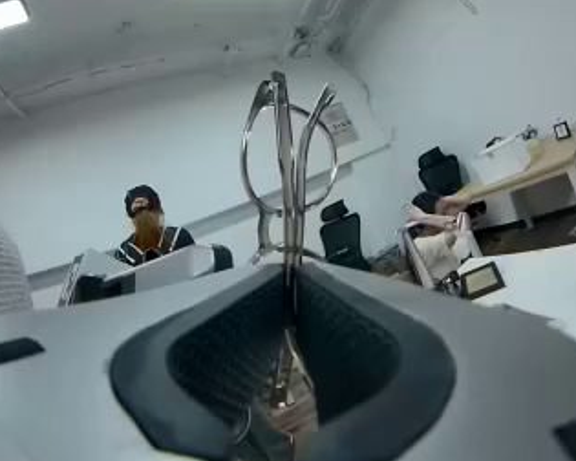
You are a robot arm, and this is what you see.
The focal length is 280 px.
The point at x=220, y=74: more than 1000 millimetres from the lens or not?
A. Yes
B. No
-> A.
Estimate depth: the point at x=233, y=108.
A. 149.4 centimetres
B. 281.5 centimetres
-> B.
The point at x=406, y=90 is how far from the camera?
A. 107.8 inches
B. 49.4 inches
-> A.
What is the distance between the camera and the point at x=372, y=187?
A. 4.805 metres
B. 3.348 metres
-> B.
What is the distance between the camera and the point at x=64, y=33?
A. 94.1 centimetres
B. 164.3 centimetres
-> B.
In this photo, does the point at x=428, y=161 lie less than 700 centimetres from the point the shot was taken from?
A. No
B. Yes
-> B.
